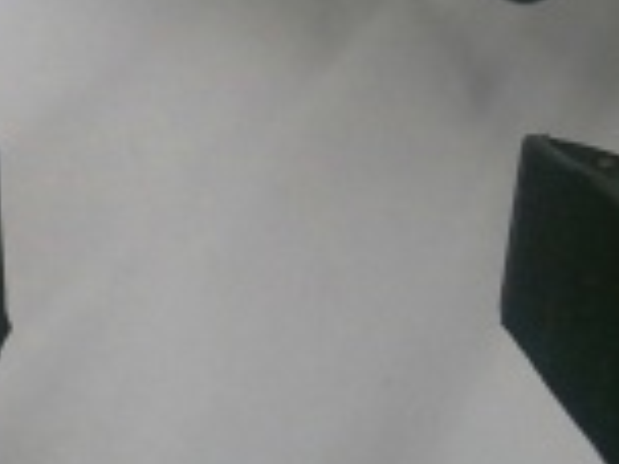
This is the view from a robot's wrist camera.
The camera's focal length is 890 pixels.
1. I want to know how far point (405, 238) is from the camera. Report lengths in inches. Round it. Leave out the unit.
9
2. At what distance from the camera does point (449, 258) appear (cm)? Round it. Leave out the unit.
23
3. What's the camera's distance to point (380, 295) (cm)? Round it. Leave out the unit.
21
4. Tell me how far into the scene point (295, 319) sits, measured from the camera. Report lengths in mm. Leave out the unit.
196
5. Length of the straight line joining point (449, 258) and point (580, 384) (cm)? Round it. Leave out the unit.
14
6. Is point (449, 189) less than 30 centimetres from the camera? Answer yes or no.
yes
